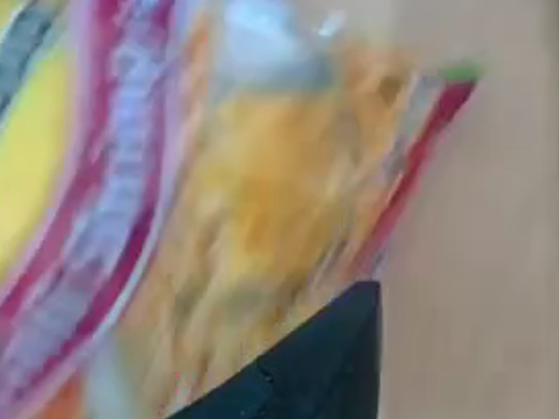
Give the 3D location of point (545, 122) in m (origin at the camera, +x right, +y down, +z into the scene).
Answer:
(0.070, -0.023, 0.166)

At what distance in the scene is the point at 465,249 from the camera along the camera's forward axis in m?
0.16

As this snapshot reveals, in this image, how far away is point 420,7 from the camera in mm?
163

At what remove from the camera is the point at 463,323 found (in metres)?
0.16

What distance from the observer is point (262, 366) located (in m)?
0.08

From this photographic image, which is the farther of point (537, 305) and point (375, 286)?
point (537, 305)

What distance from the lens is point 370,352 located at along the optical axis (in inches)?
3.49

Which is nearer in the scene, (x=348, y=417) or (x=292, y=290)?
(x=348, y=417)

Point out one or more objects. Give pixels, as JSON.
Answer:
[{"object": "single noodle packet", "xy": [56, 183]}]

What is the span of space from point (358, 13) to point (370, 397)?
103 millimetres

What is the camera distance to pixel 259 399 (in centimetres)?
6.8

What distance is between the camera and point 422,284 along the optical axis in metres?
0.16

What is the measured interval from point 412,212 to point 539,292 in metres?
0.04

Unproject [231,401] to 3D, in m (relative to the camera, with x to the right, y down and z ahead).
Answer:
(-0.004, 0.019, 0.068)

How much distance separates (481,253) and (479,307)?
0.01 m

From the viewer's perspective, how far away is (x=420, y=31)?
0.16 metres

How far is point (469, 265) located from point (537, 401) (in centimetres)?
4.0

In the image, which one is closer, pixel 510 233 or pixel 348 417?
pixel 348 417
